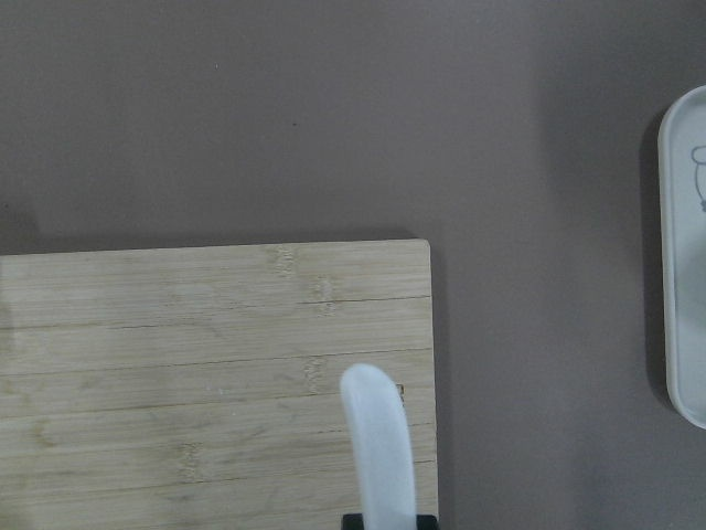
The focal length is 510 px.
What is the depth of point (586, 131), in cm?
32.1
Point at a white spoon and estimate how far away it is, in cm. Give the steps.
Position in the image: (376, 419)
Edge pixels: (354, 452), (409, 442)
Apparent size = sqrt((409 - 354)^2 + (452 - 442)^2) = 56 px
Actual size ≈ 1.6 cm
Distance = focal length * actual size / apparent size = 510 * 1.6 / 56 = 14.6 cm
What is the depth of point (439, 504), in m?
0.321
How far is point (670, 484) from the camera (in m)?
0.341
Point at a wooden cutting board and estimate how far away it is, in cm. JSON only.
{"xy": [170, 375], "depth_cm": 28.3}
